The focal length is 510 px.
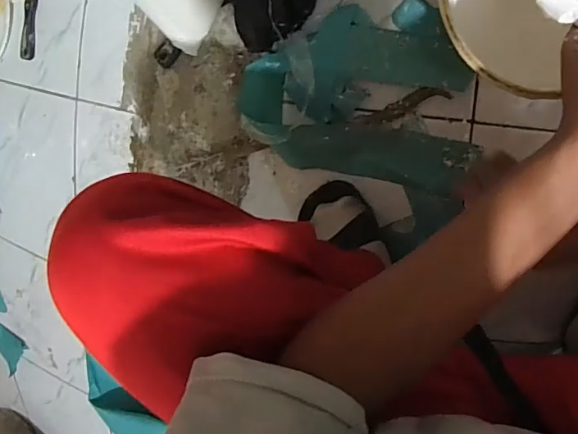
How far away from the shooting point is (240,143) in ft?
2.149

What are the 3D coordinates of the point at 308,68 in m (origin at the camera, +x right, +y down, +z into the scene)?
(0.019, -0.164, 0.546)

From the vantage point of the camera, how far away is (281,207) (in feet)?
2.163

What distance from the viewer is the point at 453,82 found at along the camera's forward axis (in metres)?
0.542

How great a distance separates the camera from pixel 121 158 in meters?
0.720

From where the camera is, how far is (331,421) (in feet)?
0.945

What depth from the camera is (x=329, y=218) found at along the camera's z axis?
622 mm

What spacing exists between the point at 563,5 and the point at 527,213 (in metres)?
0.150

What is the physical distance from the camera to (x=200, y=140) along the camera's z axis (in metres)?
0.661

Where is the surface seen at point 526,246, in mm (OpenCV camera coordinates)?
(136, 20, 271)

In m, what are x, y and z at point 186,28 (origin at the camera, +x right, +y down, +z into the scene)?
(-0.133, -0.220, 0.578)

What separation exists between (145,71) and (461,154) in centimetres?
43.3

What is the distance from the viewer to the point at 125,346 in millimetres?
316

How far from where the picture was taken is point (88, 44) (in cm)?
67.7
